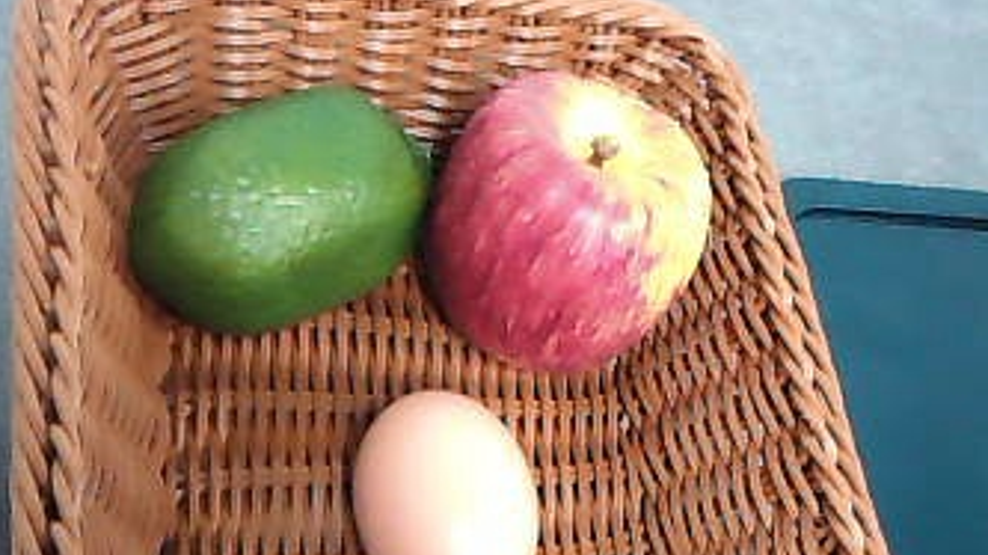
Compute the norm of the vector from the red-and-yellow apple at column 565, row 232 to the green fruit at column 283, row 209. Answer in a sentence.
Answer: Taking depth into account, the red-and-yellow apple at column 565, row 232 and the green fruit at column 283, row 209 are 6.7cm apart.
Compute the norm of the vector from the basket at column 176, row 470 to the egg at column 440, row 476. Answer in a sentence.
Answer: Taking depth into account, the basket at column 176, row 470 and the egg at column 440, row 476 are 6.8cm apart.
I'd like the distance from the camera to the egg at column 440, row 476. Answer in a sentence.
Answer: Looking through the camera, the egg at column 440, row 476 is about 31.4cm away.
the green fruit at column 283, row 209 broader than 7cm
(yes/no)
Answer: no
